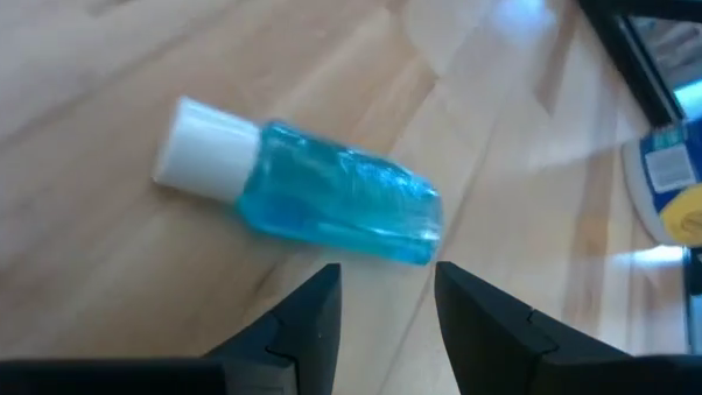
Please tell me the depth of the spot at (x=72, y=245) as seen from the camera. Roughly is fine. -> Estimated at 9 cm.
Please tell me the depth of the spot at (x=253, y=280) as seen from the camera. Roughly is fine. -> Estimated at 11 cm.
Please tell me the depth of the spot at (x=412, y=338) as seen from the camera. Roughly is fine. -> Estimated at 14 cm.
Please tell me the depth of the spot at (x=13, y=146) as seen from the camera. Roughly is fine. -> Estimated at 9 cm.
